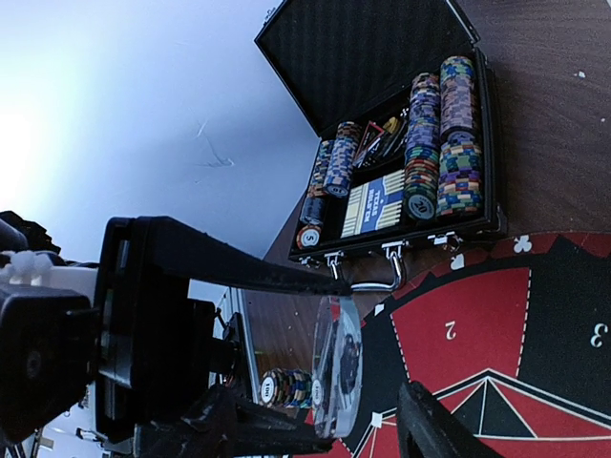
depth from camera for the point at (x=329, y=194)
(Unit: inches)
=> 16.9 in
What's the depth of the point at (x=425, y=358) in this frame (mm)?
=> 237 mm
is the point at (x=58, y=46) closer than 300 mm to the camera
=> no
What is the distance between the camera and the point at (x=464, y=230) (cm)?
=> 22.6 cm
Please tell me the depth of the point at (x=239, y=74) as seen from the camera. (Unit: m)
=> 0.514 m
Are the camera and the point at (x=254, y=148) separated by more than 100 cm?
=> no
